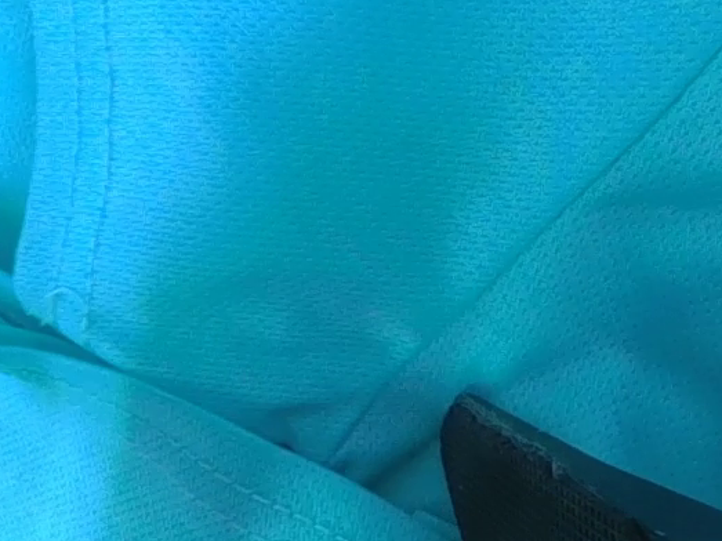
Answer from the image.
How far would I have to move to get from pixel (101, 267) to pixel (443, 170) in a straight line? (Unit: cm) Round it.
6 cm

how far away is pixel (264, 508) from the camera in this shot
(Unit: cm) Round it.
15 cm

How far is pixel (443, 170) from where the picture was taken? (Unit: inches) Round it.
6 in

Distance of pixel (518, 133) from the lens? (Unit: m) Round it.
0.14 m

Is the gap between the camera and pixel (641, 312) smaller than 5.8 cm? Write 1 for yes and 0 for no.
0

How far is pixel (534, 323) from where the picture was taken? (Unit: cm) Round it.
15 cm

